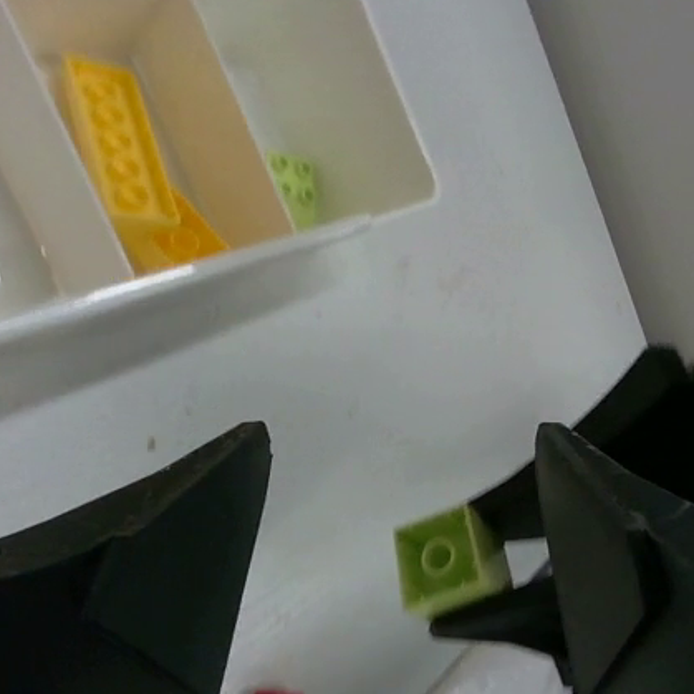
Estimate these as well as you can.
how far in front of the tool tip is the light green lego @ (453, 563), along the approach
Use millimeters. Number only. 9
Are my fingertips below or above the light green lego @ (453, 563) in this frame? above
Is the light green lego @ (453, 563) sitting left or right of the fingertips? right
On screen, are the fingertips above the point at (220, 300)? no
